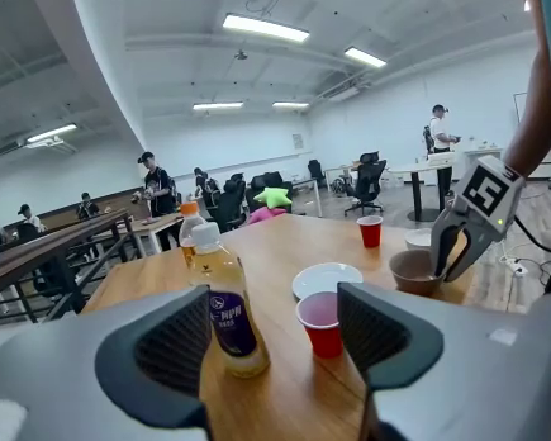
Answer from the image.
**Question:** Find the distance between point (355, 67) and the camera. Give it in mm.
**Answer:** It's roughly 3997 millimetres from the lens.

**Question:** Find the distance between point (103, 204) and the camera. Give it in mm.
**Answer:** It's roughly 4090 millimetres from the lens.

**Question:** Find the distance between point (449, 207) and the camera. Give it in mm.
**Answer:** It's roughly 240 millimetres from the lens.

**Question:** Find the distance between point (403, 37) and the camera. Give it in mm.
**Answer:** It's roughly 2690 millimetres from the lens.

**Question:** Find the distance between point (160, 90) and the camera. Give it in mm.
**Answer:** It's roughly 3423 millimetres from the lens.

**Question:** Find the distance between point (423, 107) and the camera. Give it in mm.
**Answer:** It's roughly 3462 millimetres from the lens.

